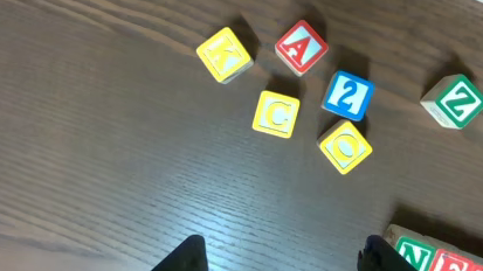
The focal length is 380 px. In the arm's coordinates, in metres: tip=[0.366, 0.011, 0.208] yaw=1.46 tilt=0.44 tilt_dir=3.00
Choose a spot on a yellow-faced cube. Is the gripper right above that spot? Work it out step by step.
Yellow-faced cube: pixel (345, 147)
Spot straight below the gripper: (275, 159)
Gap right in the picture ≈ 0.051 m
Gap up in the picture ≈ 0.013 m
Picture right, in the arm's axes = (cos(yaw), sin(yaw)) = (cos(1.46), sin(1.46)) = (0.111, 0.994)
Picture up, in the arm's axes = (-sin(yaw), cos(yaw)) = (-0.994, 0.111)
Move = gap right × picture right + gap up × picture up = 0.051 × (0.111, 0.994) + 0.013 × (-0.994, 0.111) = (-0.007, 0.052) m
Target = tip + move = (0.366, 0.011) + (-0.007, 0.052) = (0.359, 0.063) m
Distance to move = √((-0.007)² + 0.052²) = 0.052 m
Lined up (within 0.02 m)? 0.052 ≥ 0.02, so no
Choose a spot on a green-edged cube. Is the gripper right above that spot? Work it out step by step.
Green-edged cube: pixel (453, 101)
Spot straight below the gripper: (275, 159)
Gap right in the picture ≈ 0.130 m
Gap up in the picture ≈ 0.048 m
Picture right, in the arm's axes = (cos(yaw), sin(yaw)) = (cos(1.46), sin(1.46)) = (0.111, 0.994)
Picture up, in the arm's axes = (-sin(yaw), cos(yaw)) = (-0.994, 0.111)
Move = gap right × picture right + gap up × picture up = 0.130 × (0.111, 0.994) + 0.048 × (-0.994, 0.111) = (-0.033, 0.135) m
Target = tip + move = (0.366, 0.011) + (-0.033, 0.135) = (0.333, 0.146) m
Distance to move = √((-0.033)² + 0.135²) = 0.139 m
Lined up (within 0.02 m)? 0.139 ≥ 0.02, so no
